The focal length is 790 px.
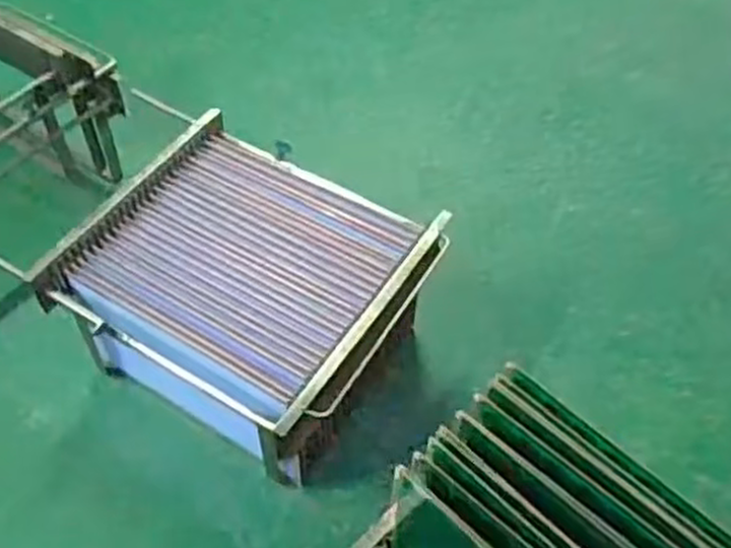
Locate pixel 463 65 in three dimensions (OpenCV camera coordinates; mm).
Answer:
(231, -494, 1892)

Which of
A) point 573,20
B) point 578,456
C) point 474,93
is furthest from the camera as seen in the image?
point 573,20

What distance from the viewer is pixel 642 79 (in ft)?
6.239

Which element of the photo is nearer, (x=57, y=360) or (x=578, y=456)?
(x=578, y=456)

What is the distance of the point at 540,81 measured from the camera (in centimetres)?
186.3

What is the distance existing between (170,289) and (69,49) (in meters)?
0.512

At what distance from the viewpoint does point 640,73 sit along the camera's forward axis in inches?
75.38

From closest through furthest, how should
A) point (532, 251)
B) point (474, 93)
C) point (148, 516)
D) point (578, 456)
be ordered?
point (578, 456) → point (148, 516) → point (532, 251) → point (474, 93)

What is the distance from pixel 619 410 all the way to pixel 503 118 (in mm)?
746

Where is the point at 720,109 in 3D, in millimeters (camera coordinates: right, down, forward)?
(799, -372, 1835)

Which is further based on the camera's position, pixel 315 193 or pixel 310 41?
pixel 310 41

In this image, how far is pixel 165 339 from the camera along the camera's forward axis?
1.087 metres

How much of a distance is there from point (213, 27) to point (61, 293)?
1115 millimetres

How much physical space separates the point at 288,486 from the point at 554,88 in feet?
3.806

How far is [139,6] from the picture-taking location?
207.6cm

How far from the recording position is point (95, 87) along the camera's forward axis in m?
1.392

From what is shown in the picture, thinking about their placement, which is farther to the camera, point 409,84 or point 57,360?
point 409,84

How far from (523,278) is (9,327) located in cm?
92.0

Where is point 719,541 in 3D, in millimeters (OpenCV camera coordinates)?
(297, 225, 683)

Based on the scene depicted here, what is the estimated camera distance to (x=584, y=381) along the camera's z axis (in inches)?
51.20

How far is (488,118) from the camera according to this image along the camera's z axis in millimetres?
1763

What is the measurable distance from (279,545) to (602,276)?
77.2cm

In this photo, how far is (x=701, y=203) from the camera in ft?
5.478
